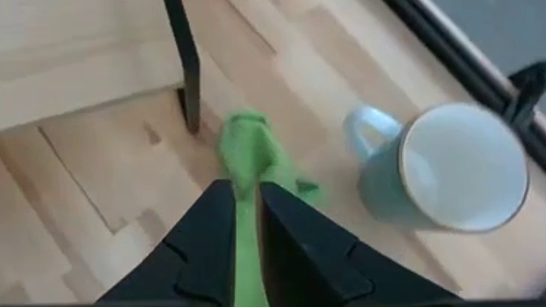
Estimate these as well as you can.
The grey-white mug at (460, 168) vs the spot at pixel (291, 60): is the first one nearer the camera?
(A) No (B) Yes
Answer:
B
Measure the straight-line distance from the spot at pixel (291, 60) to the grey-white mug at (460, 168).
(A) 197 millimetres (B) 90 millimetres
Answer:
A
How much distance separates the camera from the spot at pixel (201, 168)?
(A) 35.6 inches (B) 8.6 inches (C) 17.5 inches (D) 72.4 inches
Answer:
C
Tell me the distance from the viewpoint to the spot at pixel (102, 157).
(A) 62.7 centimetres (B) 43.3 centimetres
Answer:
B
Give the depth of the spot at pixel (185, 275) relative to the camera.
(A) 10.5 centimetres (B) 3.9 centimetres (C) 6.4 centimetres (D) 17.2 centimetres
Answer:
C
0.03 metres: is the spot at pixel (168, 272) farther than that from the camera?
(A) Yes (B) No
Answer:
A
